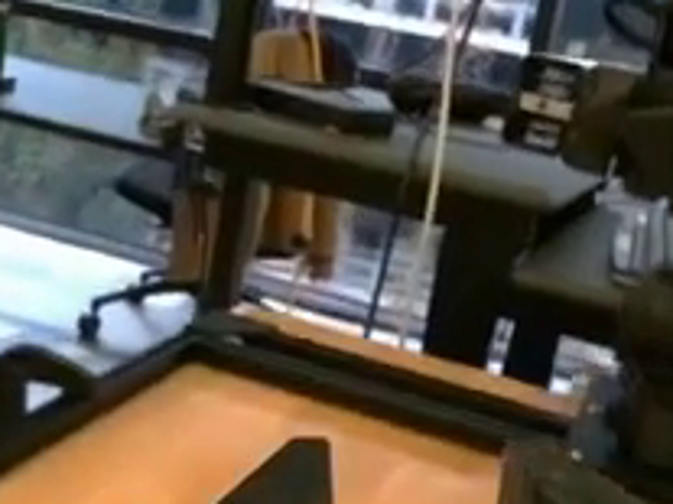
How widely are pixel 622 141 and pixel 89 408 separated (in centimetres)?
37.9

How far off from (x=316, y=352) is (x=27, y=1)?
3177 millimetres

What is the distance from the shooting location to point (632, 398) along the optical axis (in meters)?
0.754

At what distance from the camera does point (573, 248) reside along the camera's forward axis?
3.870 feet

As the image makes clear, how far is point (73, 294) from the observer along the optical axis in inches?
131.80

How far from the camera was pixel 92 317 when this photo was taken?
310.4 cm

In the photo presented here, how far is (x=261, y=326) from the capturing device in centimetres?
88.8

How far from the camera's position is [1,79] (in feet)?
7.809

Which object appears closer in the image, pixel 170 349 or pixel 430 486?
pixel 430 486

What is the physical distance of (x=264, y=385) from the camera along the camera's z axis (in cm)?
82.3

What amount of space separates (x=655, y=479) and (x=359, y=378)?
0.233m

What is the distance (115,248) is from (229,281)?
1.338 meters

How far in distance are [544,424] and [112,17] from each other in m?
3.133

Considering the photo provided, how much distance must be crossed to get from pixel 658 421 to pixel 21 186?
3.253 m

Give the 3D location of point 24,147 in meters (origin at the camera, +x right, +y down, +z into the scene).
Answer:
(-1.081, -0.356, 3.645)

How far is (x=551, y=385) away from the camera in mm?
1104

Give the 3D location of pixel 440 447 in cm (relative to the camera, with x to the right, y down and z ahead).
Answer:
(7.6, 14.4, 76.8)

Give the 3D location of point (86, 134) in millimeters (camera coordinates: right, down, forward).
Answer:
(-495, -228, 2083)

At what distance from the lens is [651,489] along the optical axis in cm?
72.2
